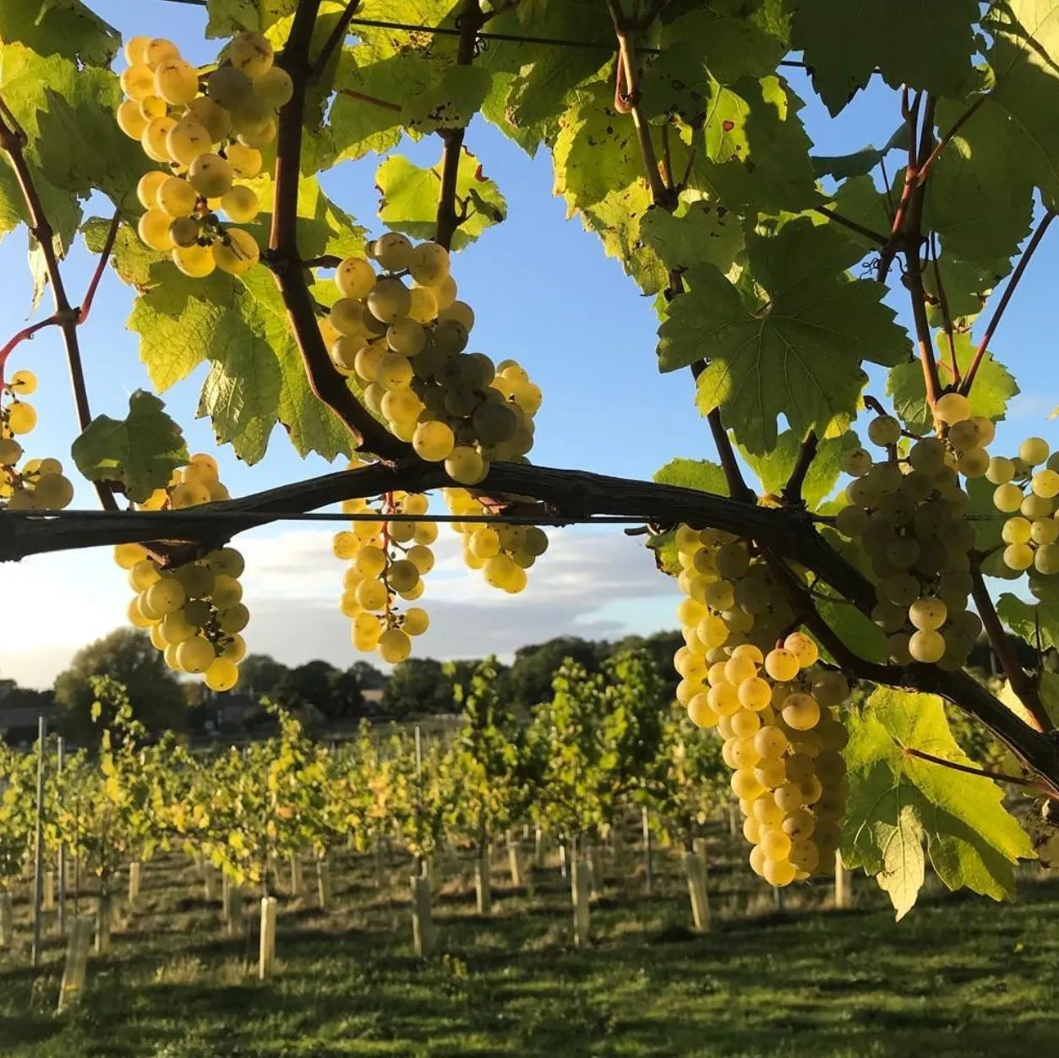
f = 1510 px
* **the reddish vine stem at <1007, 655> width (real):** 9 mm
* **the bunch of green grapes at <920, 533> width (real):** 74 mm
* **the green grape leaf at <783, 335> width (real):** 133 mm
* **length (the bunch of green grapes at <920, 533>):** 148 mm
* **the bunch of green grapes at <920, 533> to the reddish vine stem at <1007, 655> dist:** 156 mm
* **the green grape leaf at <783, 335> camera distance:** 881 mm
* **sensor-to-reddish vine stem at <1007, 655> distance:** 955 mm
